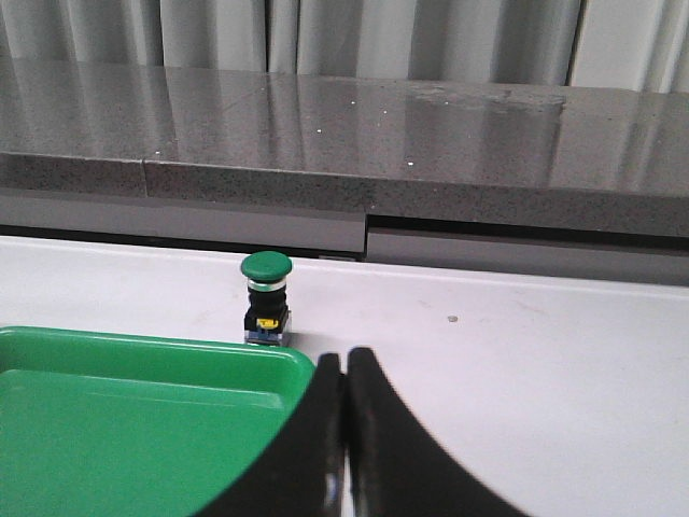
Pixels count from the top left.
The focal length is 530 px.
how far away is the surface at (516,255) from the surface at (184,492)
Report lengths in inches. 15 inches
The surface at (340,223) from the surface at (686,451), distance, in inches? 13 inches
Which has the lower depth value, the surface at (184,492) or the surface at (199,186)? the surface at (184,492)
